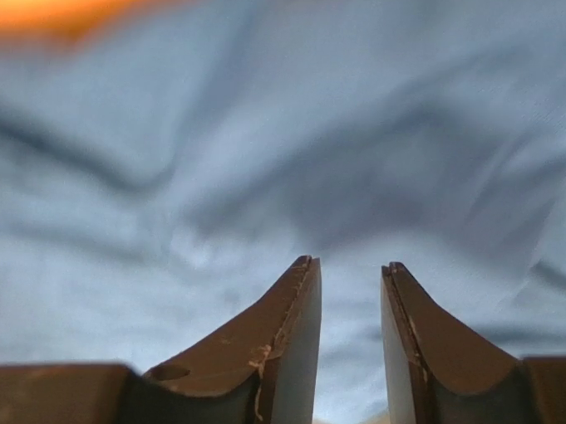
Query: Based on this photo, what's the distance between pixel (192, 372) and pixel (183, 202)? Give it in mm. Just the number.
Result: 194
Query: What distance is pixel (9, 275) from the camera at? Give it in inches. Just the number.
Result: 13.7
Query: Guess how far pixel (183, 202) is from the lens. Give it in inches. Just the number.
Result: 10.4
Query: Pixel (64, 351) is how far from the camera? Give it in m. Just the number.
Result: 0.424
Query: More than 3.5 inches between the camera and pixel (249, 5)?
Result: Yep
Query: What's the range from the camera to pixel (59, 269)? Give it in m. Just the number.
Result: 0.331
